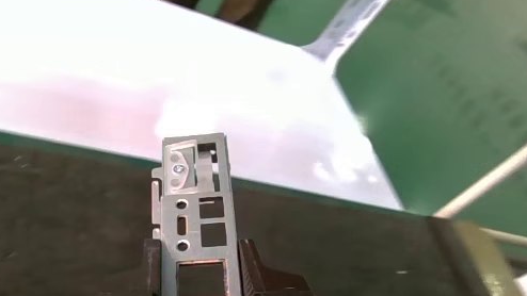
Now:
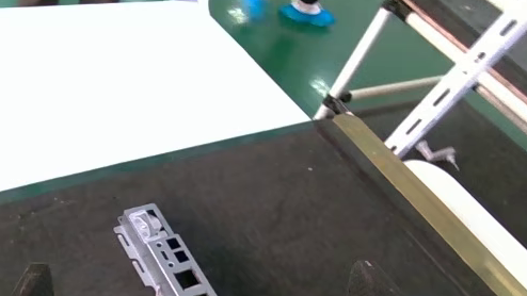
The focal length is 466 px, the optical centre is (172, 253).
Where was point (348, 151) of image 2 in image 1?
[463, 271]
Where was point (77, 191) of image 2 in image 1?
[55, 161]
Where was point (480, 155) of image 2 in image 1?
out of view
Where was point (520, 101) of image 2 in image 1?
out of view
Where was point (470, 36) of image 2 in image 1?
out of view
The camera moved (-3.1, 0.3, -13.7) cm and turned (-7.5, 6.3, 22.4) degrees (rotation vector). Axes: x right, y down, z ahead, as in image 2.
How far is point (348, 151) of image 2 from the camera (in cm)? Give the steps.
In image 1: (463, 271)
Lens distortion: small
Without the rotation = (463, 271) rotated by (7.5, -6.3, -22.4) degrees = (376, 114)
Shift in y = 114 - 151 = -37 px
Pixels from centre = 114 - 253 = -139 px
Depth = (focal length * move down - pixels from centre * move ahead) / shift = (466 * 0.3 - (-139) * (-13.7)) / (-37) = (139.8 - 1904.3) / (-37) = -1764.5 / (-37) = 47.7 cm
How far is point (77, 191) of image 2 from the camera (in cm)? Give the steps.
In image 1: (55, 161)
Lens distortion: small
Without the rotation = (55, 161) rotated by (7.5, -6.3, -22.4) degrees = (-45, 159)
Shift in x = -45 - 77 = -122 px
Pixels from centre = -45 - 172 = -217 px
Depth = (focal length * move right - pixels from centre * move ahead) / shift = (466 * (-3.1) - (-217) * (-13.7)) / (-122) = (-1444.6 - 2972.9) / (-122) = -4417.5 / (-122) = 36.2 cm
